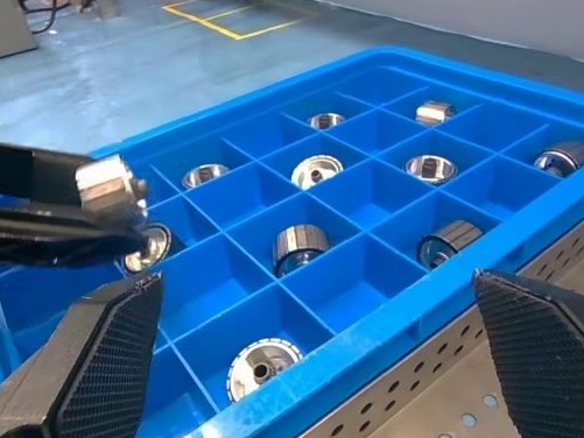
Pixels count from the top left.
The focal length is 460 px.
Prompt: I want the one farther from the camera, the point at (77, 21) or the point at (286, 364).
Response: The point at (77, 21).

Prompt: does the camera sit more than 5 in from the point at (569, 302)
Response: Nope.

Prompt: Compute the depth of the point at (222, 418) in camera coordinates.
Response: About 5.8 in.

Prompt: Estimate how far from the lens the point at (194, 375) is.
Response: About 7.7 in.

